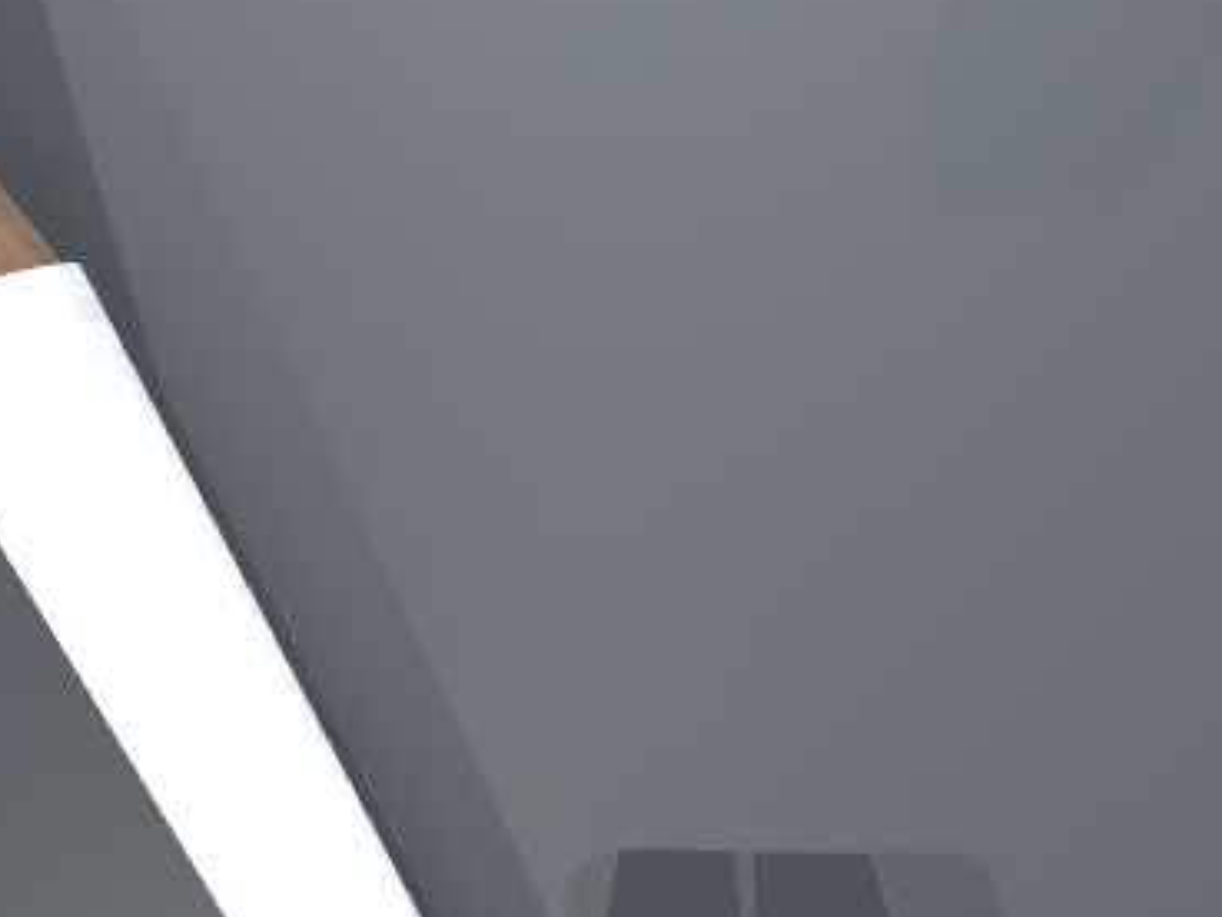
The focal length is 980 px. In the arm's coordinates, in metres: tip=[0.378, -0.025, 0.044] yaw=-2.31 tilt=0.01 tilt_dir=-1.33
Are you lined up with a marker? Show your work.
Marker: pixel (134, 579)
Going straight down, the gripper lands at: (727, 678)
Gap right in the picture ≈ -0.060 m
Gap up in the picture ≈ 0.018 m
Picture right, in the arm's axes = (cos(yaw), sin(yaw)) = (cos(-2.31), sin(-2.31)) = (-0.674, -0.739)
Picture up, in the arm's axes = (-sin(yaw), cos(yaw)) = (0.739, -0.674)
Move = gap right × picture right + gap up × picture up = -0.060 × (-0.674, -0.739) + 0.018 × (0.739, -0.674) = (0.054, 0.032) m
New position = tip + move = (0.378, -0.025) + (0.054, 0.032) = (0.432, 0.007) m
Length of the move = √(0.054² + 0.032²) = 0.063 m
Lined up (within 0.02 m)? 0.063 ≥ 0.02, so no
